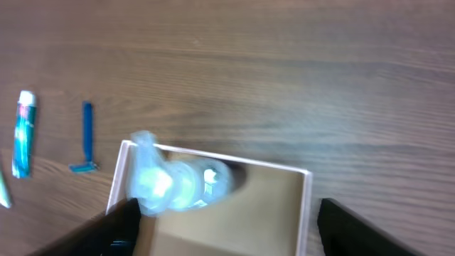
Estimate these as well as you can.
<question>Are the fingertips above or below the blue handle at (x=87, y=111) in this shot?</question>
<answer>Below</answer>
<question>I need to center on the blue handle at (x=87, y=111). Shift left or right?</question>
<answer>Left</answer>
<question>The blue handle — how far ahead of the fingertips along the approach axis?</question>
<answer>282 millimetres</answer>
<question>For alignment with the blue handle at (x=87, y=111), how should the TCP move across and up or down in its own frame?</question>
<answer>230 millimetres left; 62 millimetres down</answer>
